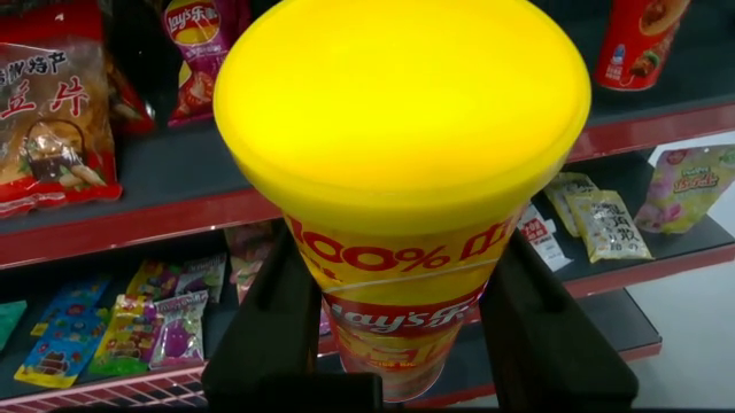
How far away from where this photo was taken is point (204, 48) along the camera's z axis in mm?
487

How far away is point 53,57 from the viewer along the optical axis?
448 millimetres

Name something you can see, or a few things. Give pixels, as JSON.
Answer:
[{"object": "yellow can", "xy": [401, 137]}]

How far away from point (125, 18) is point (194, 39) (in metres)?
0.14

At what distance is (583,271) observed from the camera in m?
0.79

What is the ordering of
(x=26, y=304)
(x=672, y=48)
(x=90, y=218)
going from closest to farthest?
(x=90, y=218), (x=672, y=48), (x=26, y=304)

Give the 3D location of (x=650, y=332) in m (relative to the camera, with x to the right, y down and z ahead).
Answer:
(0.838, 0.351, 1.115)

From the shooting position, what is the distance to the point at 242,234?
88.0 centimetres

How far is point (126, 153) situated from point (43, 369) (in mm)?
552

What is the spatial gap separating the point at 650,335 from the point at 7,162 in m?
1.48

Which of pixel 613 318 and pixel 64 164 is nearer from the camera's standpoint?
pixel 64 164

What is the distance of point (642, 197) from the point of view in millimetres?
884

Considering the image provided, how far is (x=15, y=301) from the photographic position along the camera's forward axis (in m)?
0.82

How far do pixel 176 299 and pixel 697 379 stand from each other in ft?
4.93

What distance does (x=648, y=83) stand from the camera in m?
0.43

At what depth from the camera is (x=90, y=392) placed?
27.71 inches

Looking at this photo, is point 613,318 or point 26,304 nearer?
point 26,304

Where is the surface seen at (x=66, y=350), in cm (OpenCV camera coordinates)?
(-61.6, 27.3, 74.6)
